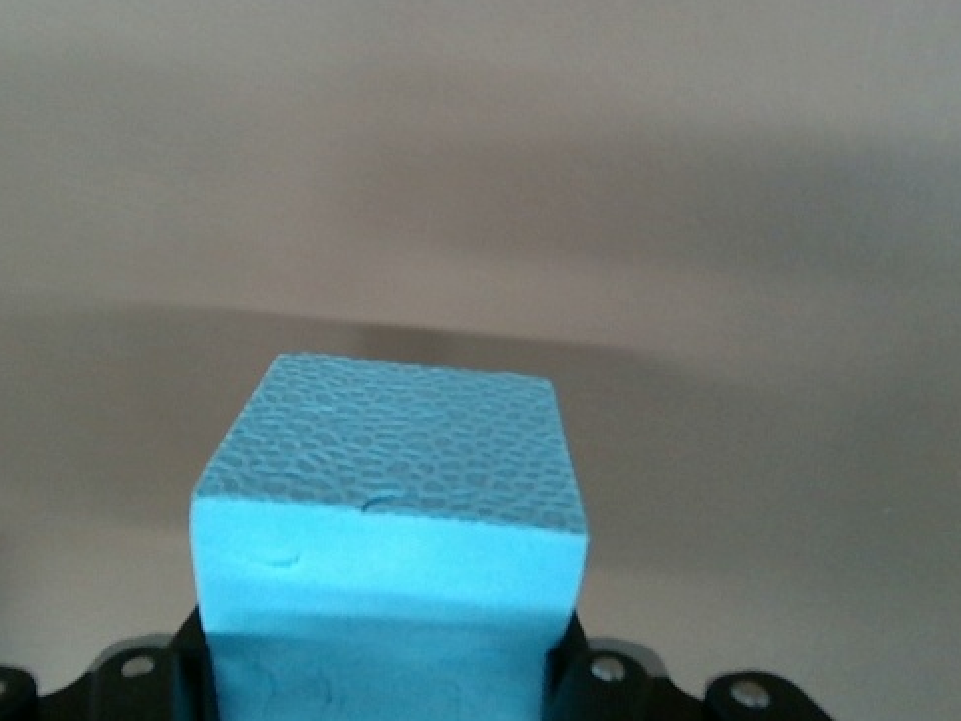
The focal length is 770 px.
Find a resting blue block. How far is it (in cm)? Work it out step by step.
Pixel: (392, 537)
Edge pixels: (195, 573), (580, 573)
Size in the image = 580 - 195 = 385 px
True size ≈ 6.0 cm
Depth = focal length × true size / size in the image = 770 × 6.0 / 385 = 12.0 cm
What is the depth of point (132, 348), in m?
0.22
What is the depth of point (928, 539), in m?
0.24
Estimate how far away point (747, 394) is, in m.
0.22
